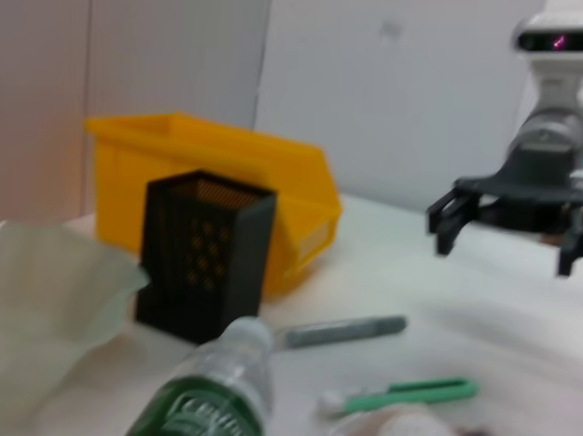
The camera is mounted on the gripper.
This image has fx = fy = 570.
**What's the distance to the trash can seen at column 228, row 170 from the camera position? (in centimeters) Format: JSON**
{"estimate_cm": 47.7}

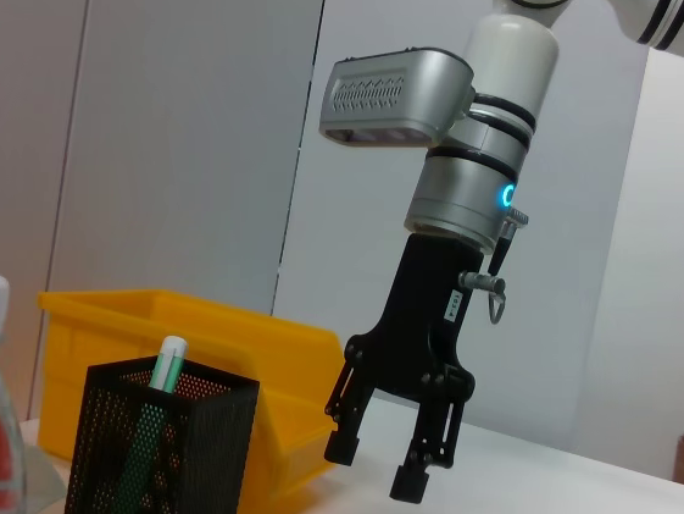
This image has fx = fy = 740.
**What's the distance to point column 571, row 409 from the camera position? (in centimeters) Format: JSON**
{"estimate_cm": 89.2}

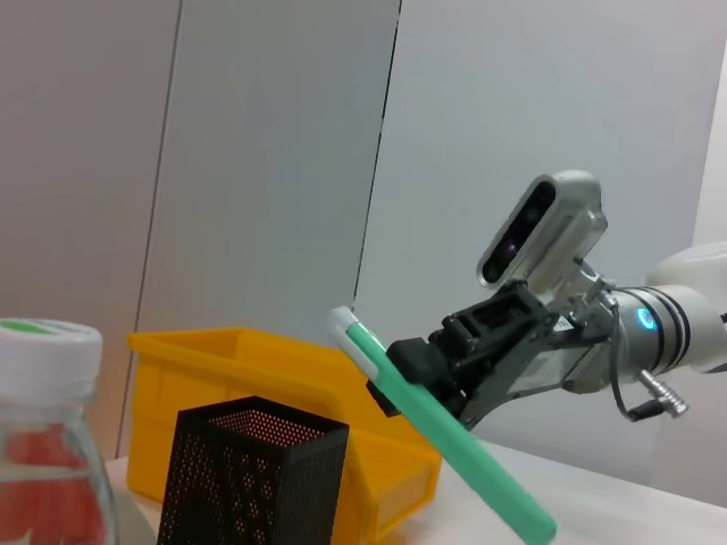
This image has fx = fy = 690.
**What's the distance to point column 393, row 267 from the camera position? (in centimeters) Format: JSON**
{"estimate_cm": 96.2}

